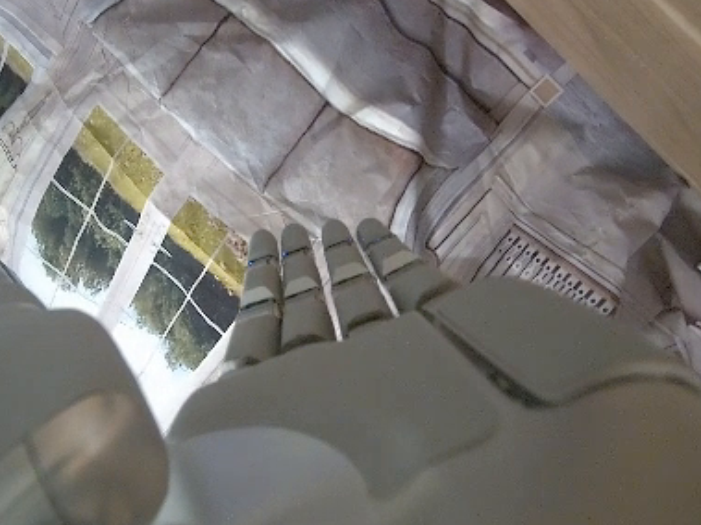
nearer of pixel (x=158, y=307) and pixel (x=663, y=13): pixel (x=663, y=13)
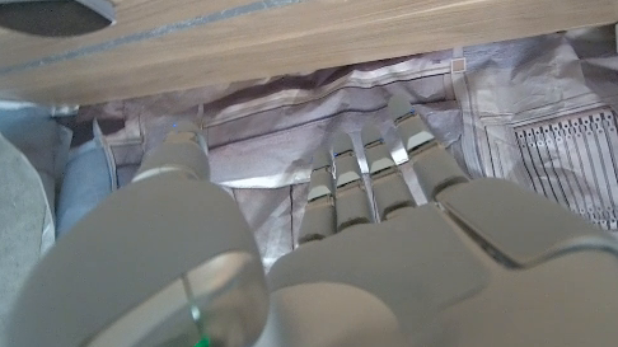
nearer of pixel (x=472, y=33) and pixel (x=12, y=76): pixel (x=472, y=33)
